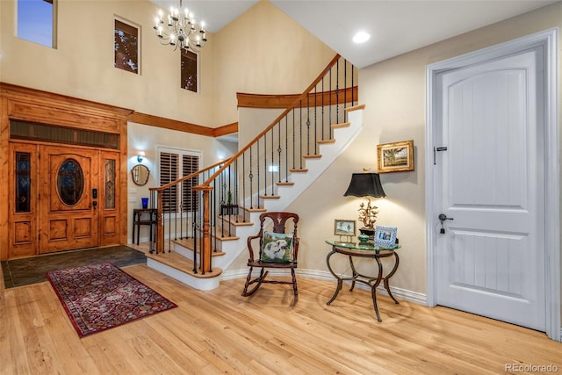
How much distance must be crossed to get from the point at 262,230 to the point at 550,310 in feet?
9.62

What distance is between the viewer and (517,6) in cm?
223

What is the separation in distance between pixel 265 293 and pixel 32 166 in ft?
16.6

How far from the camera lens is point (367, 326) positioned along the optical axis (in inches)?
94.0

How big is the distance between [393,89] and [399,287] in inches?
91.0

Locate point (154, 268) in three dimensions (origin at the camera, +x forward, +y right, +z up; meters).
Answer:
(4.15, -2.00, -1.28)

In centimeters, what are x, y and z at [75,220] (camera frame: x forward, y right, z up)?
(538, -423, -69)

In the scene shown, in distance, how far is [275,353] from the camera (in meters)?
1.99

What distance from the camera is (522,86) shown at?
2.37 metres

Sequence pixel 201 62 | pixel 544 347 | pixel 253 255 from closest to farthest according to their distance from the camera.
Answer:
1. pixel 544 347
2. pixel 253 255
3. pixel 201 62

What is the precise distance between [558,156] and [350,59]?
7.26 feet

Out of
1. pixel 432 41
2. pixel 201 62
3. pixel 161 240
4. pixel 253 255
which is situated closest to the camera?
pixel 432 41

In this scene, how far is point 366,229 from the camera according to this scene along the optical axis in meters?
2.97

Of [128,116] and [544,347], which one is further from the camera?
[128,116]

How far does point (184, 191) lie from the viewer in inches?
272

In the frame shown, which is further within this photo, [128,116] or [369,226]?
[128,116]

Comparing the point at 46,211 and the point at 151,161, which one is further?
the point at 151,161

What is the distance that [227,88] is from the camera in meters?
7.54

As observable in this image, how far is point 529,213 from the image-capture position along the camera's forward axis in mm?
2336

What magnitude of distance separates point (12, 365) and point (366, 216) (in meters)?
3.29

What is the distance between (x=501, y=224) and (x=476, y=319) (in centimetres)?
94

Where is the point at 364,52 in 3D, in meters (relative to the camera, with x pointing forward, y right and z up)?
(3.00, 0.96, 1.55)

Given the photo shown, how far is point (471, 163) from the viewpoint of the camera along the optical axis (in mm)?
2641
